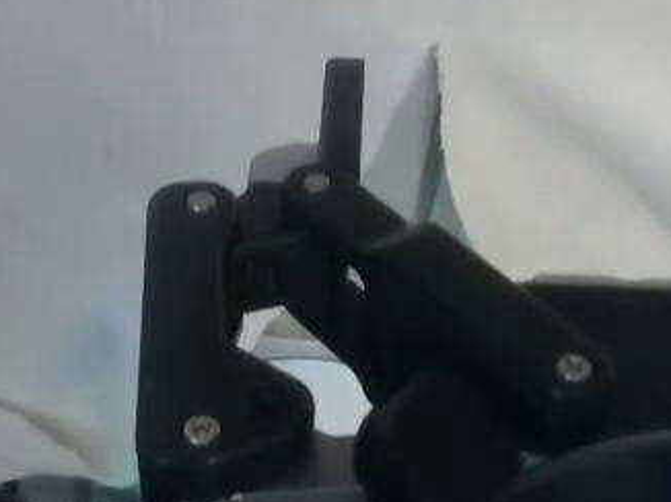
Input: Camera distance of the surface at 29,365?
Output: Approximately 657 millimetres.
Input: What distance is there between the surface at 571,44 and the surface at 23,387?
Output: Approximately 337 millimetres.
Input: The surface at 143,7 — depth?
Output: Approximately 521 millimetres.
